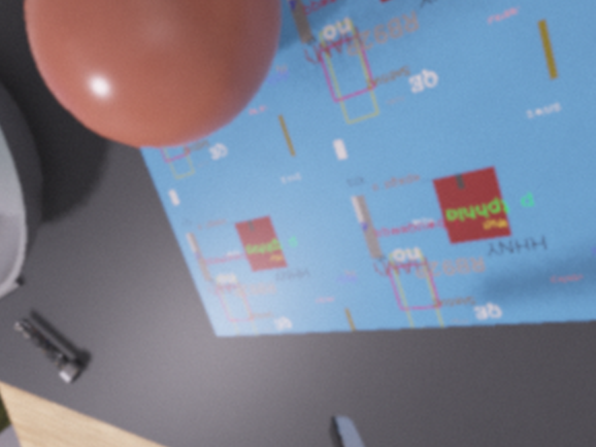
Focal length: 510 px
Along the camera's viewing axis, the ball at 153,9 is 8.8 cm out.
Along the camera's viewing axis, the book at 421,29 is 12.3 cm out.
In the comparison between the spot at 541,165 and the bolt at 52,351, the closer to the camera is the spot at 541,165.
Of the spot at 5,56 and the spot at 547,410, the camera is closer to the spot at 547,410.
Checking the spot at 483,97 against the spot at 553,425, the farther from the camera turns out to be the spot at 553,425.
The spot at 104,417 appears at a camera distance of 26.8 cm.
